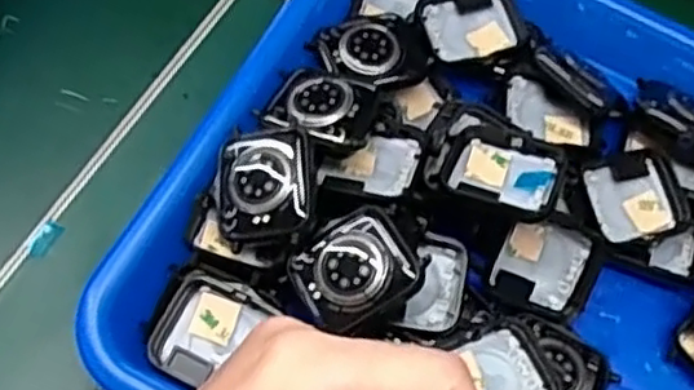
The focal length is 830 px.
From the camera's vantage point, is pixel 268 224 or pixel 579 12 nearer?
pixel 268 224

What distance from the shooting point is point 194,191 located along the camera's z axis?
0.297 metres

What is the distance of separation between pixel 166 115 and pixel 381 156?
104mm

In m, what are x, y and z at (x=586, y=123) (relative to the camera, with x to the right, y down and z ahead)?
(0.099, -0.030, 0.345)

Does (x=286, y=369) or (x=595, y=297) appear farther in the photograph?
(x=595, y=297)

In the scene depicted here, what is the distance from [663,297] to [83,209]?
23.3cm

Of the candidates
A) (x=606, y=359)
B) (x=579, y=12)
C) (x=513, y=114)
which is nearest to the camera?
(x=606, y=359)

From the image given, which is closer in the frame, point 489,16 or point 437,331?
point 437,331

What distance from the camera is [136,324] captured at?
0.280 meters

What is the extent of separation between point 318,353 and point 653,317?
6.72 inches

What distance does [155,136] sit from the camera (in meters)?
0.357

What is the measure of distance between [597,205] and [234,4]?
18.7 centimetres

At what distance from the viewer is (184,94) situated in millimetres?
358

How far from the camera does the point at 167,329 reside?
281mm

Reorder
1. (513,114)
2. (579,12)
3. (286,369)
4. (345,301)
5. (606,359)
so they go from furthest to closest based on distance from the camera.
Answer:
1. (579,12)
2. (513,114)
3. (606,359)
4. (345,301)
5. (286,369)

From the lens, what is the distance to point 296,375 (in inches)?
7.87

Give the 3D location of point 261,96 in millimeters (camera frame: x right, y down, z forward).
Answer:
(-33, -38, 317)

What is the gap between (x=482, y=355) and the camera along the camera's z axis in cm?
29.7

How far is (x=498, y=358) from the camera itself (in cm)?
29.6

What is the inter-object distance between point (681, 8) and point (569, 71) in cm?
91.5

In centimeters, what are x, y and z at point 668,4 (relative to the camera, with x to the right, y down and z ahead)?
(44.3, -26.2, 114.7)

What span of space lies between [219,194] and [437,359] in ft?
0.368

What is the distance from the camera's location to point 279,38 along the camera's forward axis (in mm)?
329
